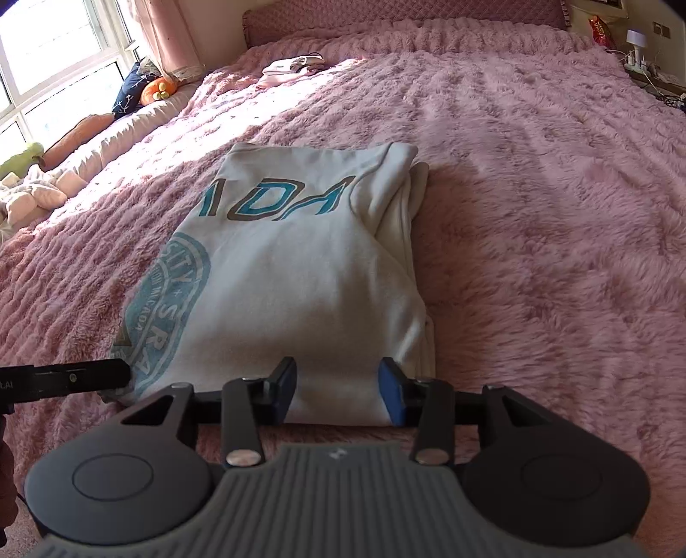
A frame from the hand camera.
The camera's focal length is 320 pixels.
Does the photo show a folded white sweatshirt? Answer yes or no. Yes.
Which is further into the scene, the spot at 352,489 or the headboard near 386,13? The headboard near 386,13.
